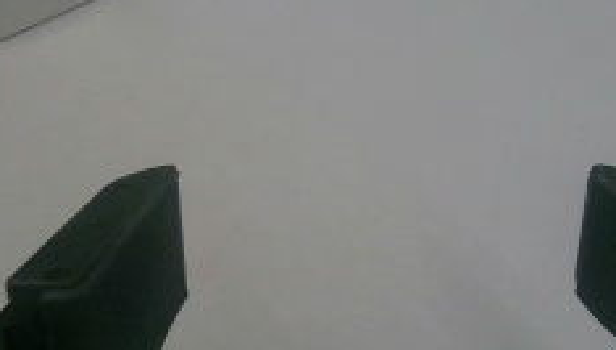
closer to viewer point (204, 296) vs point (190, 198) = point (204, 296)
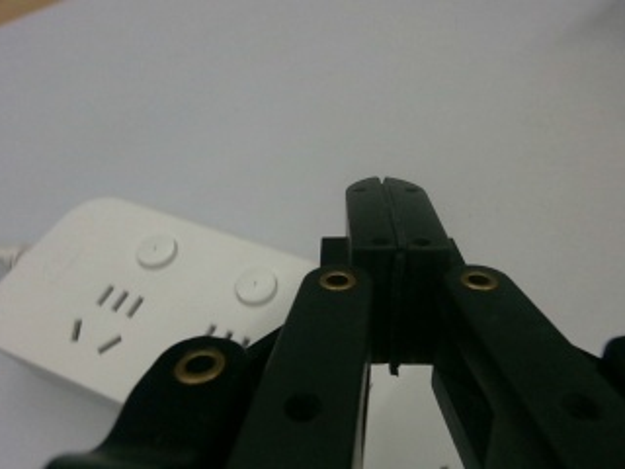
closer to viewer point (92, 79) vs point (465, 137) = point (465, 137)
